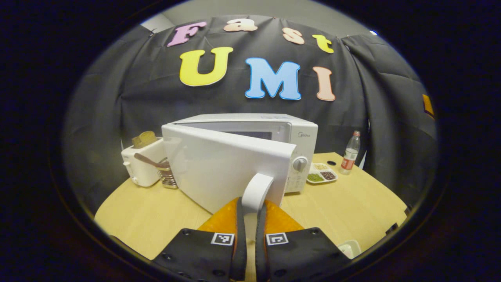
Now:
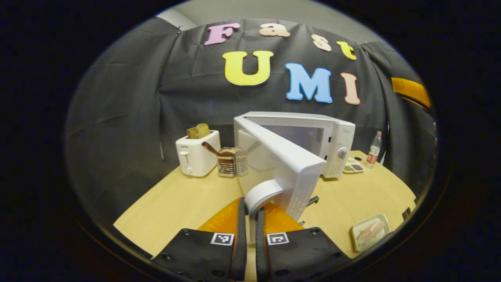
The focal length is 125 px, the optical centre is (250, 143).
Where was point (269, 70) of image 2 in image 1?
[226, 67]
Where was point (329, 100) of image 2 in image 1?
[297, 97]
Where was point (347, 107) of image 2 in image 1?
[319, 104]
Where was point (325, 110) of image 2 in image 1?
[292, 108]
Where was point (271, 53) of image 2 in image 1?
[231, 49]
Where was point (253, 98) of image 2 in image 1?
[209, 99]
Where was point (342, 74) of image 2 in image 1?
[314, 68]
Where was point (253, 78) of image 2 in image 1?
[208, 77]
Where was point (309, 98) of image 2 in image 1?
[272, 95]
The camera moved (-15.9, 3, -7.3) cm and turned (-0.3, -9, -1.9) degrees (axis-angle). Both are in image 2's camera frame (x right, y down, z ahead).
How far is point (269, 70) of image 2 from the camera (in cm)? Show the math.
Match in image 1: (226, 67)
Lens distortion: too large to triangulate
Depth by eye: about 71.0 cm
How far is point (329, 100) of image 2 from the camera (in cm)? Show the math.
Match in image 1: (297, 97)
Lens distortion: too large to triangulate
Depth by eye: about 75.1 cm
